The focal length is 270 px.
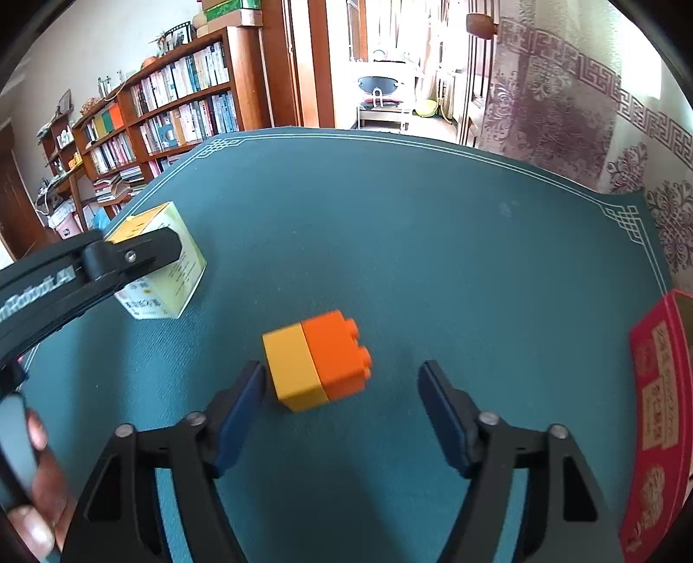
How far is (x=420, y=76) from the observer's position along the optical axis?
277.9cm

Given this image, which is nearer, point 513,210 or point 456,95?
point 513,210

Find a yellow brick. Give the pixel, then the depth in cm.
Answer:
(293, 368), 10.7 cm

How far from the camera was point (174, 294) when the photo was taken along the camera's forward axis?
0.12 metres

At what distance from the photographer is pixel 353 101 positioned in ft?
7.72

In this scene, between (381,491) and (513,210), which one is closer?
(381,491)

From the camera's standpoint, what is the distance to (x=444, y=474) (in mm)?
99

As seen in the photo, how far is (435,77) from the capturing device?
277.8cm

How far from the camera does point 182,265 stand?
0.13m

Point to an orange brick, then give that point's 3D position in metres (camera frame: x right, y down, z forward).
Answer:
(338,351), at (-0.001, 0.023, 0.111)

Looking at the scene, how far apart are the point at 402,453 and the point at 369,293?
0.10 metres

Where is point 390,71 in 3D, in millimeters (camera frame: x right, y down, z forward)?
(680, -3166, 2719)

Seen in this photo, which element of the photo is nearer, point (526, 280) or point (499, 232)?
point (526, 280)

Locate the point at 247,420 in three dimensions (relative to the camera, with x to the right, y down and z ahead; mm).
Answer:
(-35, 47, 88)

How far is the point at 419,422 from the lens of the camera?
4.61 inches

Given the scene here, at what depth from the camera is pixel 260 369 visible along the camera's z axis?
0.350 feet

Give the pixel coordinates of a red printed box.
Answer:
[658,411]

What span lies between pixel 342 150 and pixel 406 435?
306mm

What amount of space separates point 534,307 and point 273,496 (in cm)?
19.3

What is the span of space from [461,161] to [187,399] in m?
0.35

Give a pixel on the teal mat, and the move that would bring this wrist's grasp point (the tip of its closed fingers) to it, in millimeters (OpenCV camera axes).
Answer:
[389, 216], offset (38, -101, 79)
